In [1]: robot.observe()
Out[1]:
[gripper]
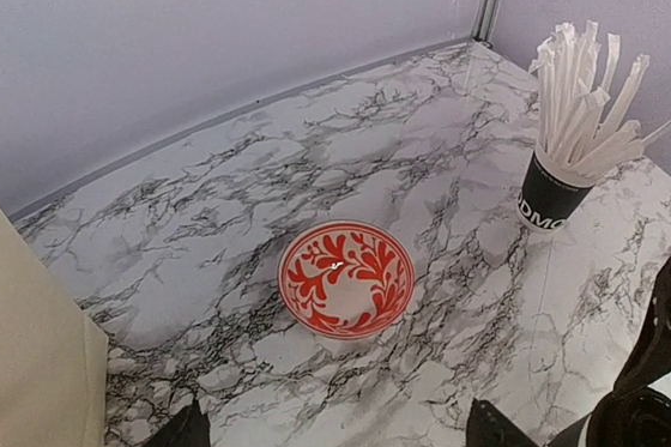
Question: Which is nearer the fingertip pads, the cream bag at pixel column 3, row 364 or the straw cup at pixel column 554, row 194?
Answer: cream bag

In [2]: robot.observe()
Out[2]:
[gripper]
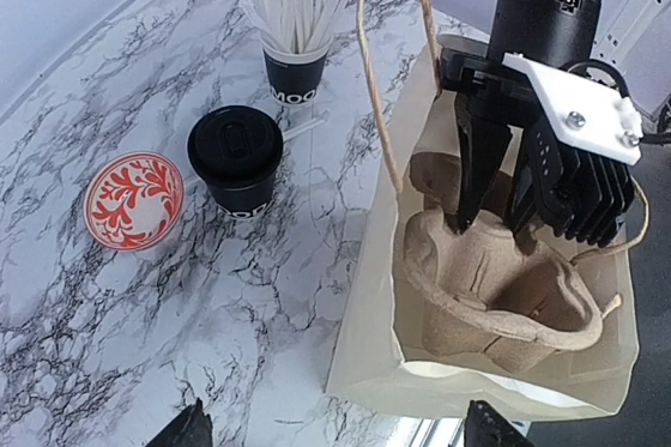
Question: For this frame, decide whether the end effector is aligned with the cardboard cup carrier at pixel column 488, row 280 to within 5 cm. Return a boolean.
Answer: false

